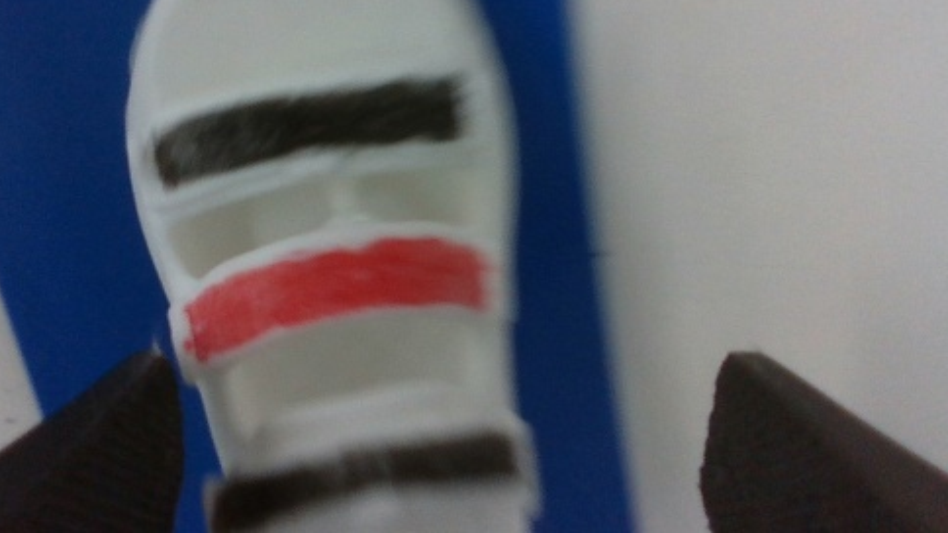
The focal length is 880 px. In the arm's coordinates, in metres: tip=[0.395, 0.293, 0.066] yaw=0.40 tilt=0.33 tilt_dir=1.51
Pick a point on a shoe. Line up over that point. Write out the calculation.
Shoe: at (324, 200)
Where the gripper would land: (441, 423)
Offset right in the picture ≈ -0.015 m
Offset up in the picture ≈ 0.030 m
Picture right, in the arm's axes = (cos(yaw), sin(yaw)) = (cos(0.40), sin(0.40)) = (0.921, 0.389)
Picture up, in the arm's axes = (-sin(yaw), cos(yaw)) = (-0.389, 0.921)
Move = offset right · picture right + offset up · picture up = -0.015 · (0.921, 0.389) + 0.030 · (-0.389, 0.921) = (-0.025, 0.022) m
Goal = tip + move = (0.395, 0.293) + (-0.025, 0.022) = (0.370, 0.315) m
Length of the move = √((-0.025)² + 0.022²) = 0.033 m
Lined up before moving (within 0.02 m)? 0.033 ≥ 0.02, so no
